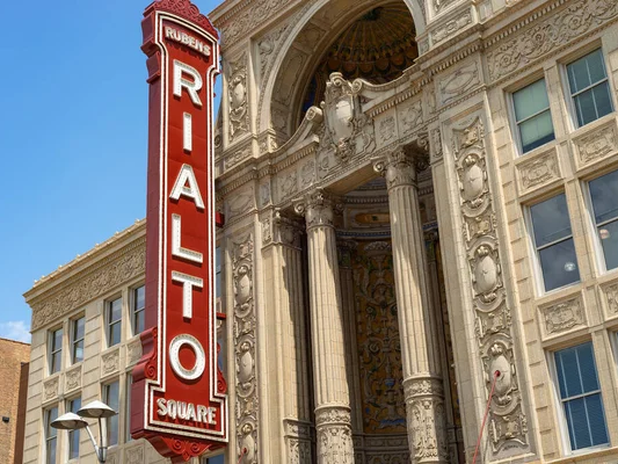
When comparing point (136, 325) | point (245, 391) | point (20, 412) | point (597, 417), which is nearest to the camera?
point (597, 417)

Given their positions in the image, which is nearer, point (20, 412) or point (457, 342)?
point (457, 342)

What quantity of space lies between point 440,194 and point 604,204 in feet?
15.0

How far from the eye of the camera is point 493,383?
69.2 feet

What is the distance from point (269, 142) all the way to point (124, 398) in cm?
1065

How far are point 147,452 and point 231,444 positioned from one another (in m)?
5.15

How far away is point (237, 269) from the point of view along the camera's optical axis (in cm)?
2953

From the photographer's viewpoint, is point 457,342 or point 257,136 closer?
point 457,342

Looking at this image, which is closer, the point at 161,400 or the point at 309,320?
the point at 161,400

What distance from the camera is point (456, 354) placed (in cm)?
2227

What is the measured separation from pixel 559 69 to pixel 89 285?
71.2 feet

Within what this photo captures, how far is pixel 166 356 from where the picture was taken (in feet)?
83.1

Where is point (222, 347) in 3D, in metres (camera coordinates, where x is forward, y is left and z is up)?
(29.43, 2.76, -3.67)

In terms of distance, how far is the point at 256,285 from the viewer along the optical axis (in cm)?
2861

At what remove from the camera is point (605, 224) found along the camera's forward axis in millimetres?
20682

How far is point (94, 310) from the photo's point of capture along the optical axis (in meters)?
36.4

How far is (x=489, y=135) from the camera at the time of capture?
23.2m

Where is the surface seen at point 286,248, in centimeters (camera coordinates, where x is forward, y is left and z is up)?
(2887, 69, -52)

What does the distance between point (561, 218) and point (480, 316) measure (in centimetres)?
295

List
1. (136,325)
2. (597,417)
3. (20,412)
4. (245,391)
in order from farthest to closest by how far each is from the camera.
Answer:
(20,412) > (136,325) > (245,391) > (597,417)

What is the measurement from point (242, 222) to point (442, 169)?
8100mm

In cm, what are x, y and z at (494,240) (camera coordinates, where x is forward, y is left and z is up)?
(2233, -445, -21)

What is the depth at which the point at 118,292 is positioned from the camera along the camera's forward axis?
35563 millimetres
